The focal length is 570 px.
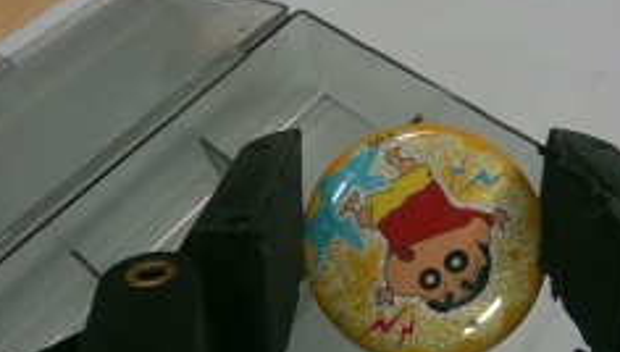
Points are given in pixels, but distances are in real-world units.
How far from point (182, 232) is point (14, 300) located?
5.8 centimetres

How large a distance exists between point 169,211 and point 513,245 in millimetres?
165

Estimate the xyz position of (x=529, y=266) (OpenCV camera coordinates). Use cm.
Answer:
(3.4, 1.4, 8.6)

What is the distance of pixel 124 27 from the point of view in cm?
29.5

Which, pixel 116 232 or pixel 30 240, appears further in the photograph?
pixel 116 232

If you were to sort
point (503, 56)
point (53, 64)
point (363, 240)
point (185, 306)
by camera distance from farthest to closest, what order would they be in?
point (53, 64)
point (503, 56)
point (363, 240)
point (185, 306)

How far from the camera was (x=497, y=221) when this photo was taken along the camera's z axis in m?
0.088

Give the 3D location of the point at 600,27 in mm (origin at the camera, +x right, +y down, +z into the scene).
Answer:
(142, -73, 263)

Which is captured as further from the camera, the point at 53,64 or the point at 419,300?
the point at 53,64

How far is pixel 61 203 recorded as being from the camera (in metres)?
0.193

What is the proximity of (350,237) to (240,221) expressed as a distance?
0.84 inches

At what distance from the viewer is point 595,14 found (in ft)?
0.878

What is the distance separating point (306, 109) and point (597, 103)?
0.130m

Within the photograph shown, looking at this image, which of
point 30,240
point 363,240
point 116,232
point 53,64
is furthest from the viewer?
point 53,64

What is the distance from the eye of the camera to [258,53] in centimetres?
22.5

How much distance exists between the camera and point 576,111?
24.0 cm

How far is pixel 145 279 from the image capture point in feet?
0.234

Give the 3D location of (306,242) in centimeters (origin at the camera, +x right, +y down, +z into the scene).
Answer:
(0.0, 1.1, 9.3)

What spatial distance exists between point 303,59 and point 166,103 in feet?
0.213

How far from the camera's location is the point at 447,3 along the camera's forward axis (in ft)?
0.926

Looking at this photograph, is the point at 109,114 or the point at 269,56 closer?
the point at 269,56

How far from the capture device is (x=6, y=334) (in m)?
0.201

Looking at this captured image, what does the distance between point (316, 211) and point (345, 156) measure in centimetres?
1.1
